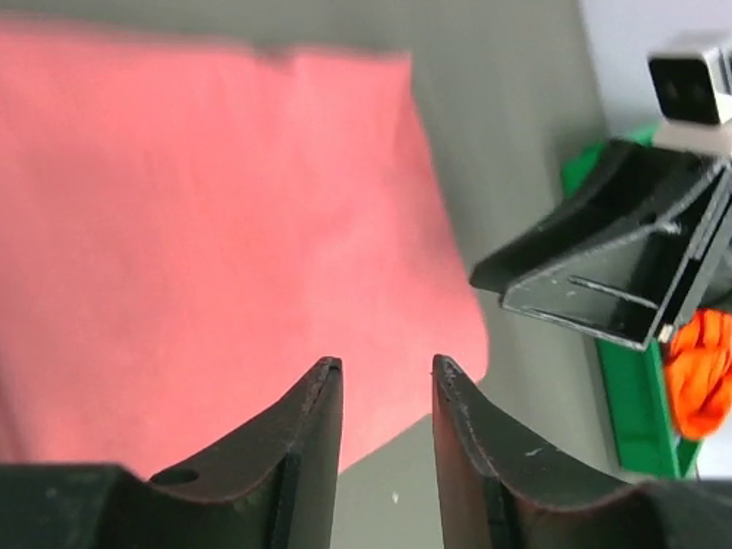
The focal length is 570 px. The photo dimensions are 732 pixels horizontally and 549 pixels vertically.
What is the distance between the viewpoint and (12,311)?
186 millimetres

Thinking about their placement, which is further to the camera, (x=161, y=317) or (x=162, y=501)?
(x=161, y=317)

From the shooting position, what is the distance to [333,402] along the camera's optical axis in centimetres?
11.7

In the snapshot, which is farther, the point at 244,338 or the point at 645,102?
the point at 645,102

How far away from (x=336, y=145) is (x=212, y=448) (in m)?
0.241

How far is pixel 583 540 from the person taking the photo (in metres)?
0.039

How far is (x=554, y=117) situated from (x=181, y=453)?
1.609 feet

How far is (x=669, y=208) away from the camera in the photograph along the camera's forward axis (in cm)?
27.2

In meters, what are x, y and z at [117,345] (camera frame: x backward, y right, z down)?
(-0.211, -0.093, 0.027)

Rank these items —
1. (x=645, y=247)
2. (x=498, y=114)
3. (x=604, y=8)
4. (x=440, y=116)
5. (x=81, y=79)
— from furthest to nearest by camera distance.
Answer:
(x=604, y=8), (x=498, y=114), (x=440, y=116), (x=645, y=247), (x=81, y=79)

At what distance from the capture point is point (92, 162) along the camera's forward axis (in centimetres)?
21.2

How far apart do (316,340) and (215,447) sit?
0.196 meters

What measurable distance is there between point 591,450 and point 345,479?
0.348 meters

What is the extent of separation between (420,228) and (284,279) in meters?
0.112

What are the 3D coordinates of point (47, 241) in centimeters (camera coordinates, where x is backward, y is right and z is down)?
(-19.6, -11.0, -1.1)

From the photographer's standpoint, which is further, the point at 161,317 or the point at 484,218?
the point at 484,218

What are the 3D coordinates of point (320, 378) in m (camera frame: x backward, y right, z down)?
(-0.122, -0.010, 0.023)

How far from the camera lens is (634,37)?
0.674m

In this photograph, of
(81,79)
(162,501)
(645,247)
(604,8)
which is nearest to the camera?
(162,501)

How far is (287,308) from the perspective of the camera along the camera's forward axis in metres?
0.271

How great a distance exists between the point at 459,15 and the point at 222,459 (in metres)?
0.454

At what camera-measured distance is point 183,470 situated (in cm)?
7.4

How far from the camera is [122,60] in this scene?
227mm
